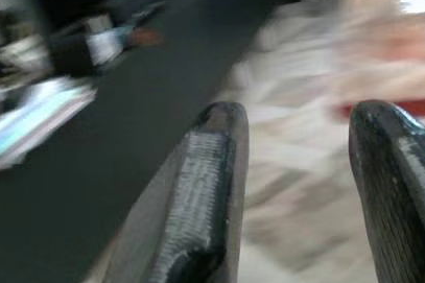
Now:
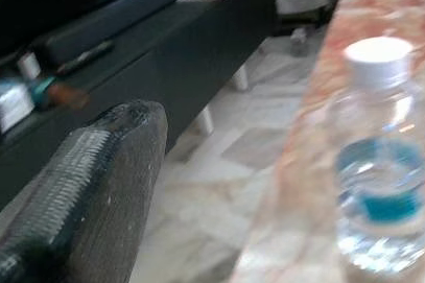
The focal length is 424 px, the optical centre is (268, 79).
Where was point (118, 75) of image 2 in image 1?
[176, 23]
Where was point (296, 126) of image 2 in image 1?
out of view
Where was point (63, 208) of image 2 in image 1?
on the gripper
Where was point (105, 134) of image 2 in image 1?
on the gripper
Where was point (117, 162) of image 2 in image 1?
on the gripper
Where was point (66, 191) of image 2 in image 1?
on the gripper
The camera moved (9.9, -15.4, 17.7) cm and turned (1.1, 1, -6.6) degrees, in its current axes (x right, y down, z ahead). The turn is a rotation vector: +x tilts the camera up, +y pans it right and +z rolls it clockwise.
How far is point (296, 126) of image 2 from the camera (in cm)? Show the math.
Match in image 1: out of view, so can't triangulate
Estimated depth ≈ 40.9 cm
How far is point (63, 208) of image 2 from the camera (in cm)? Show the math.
Match in image 1: it moves with the camera, so can't triangulate
Estimated depth ≈ 5.8 cm
